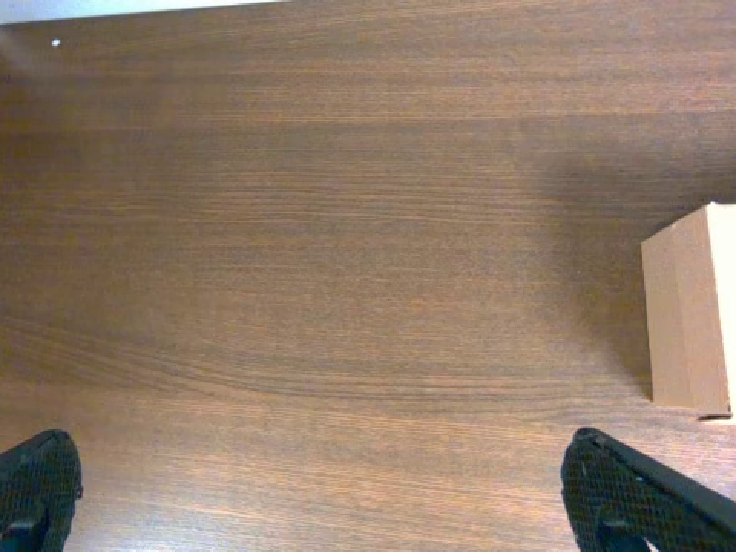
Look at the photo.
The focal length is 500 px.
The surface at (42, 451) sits 0.080 meters from the camera.
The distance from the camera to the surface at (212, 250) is 0.484 meters.
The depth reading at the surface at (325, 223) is 0.478 meters.
